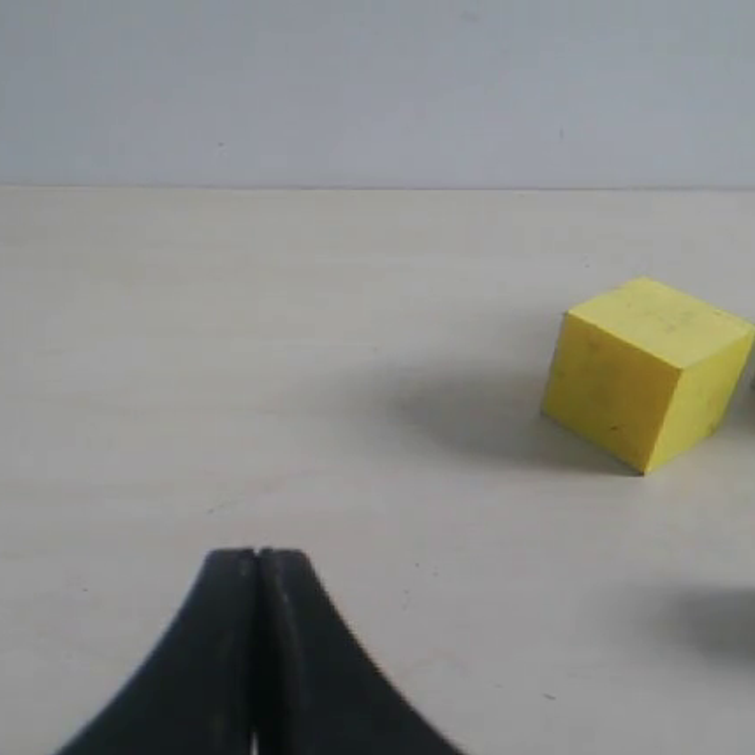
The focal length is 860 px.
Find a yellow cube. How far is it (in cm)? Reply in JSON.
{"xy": [648, 365], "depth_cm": 37.5}
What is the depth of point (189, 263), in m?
0.567
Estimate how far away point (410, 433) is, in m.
0.423
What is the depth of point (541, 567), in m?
0.353
